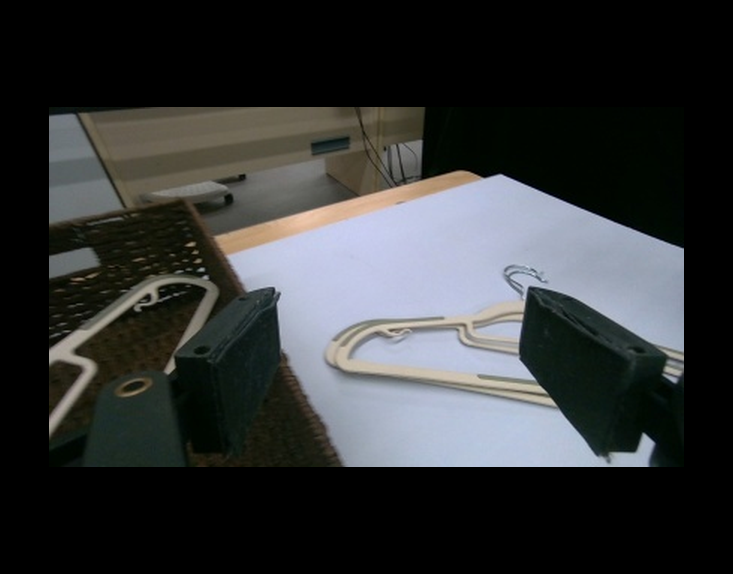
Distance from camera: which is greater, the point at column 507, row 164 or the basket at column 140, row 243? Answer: point at column 507, row 164
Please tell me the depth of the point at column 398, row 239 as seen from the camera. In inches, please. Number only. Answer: 19.6
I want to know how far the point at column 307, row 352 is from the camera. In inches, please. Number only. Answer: 13.1
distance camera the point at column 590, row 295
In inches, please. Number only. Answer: 16.1
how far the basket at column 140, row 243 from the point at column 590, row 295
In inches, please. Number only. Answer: 20.6
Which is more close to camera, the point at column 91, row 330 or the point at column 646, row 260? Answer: point at column 91, row 330
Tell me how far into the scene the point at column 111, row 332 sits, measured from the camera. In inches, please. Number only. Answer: 13.2
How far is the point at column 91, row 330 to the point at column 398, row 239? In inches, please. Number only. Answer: 14.8
